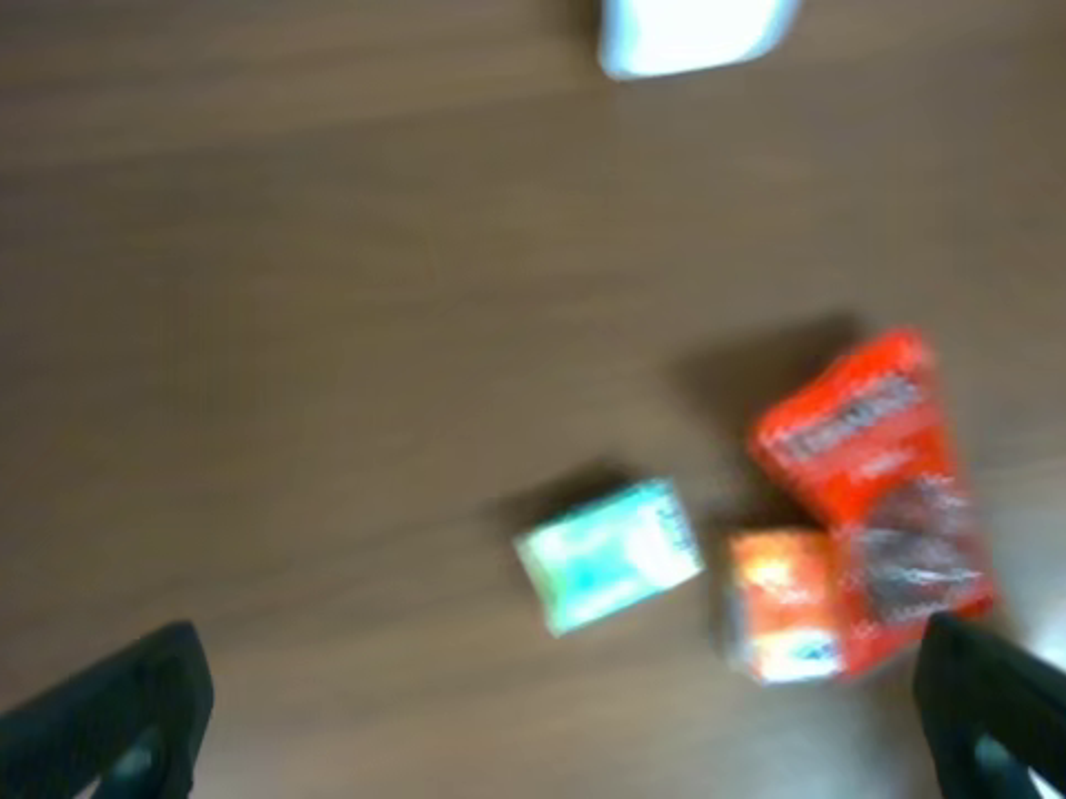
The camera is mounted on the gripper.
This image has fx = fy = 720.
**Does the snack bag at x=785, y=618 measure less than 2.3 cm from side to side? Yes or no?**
No

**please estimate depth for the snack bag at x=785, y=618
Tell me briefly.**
Somewhere near 38 cm.

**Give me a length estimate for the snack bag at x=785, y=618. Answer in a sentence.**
I make the snack bag at x=785, y=618 about 8 cm.

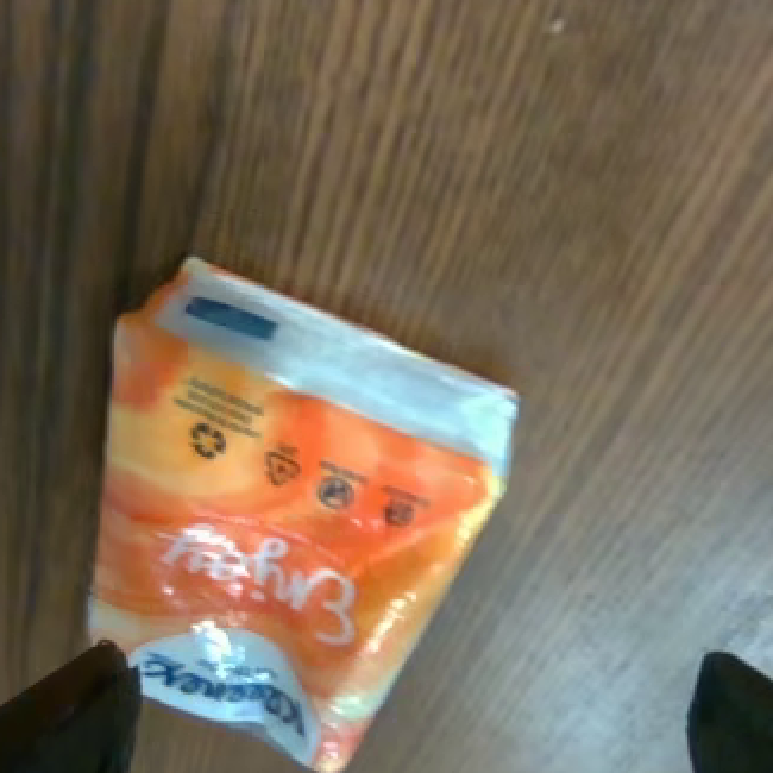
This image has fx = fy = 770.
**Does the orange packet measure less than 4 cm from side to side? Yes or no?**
No

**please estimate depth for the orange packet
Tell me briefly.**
Somewhere near 11 cm.

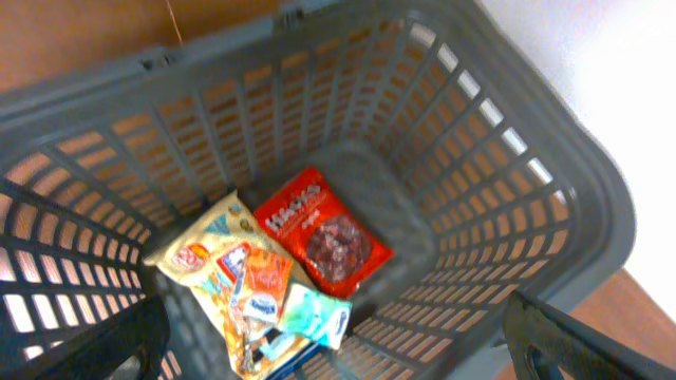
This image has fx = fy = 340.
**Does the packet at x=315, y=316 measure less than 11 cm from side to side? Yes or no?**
Yes

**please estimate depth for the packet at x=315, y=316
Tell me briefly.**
Somewhere near 37 cm.

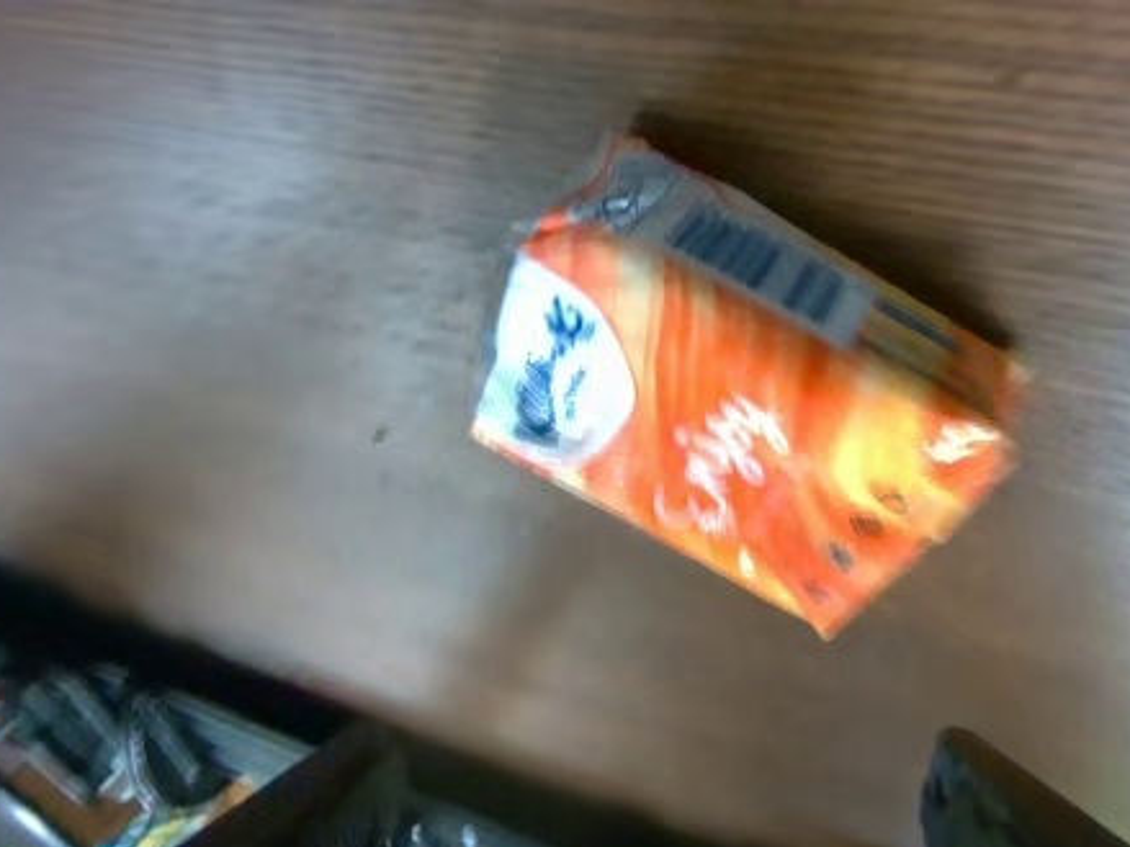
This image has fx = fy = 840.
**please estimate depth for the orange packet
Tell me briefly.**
Somewhere near 12 cm.

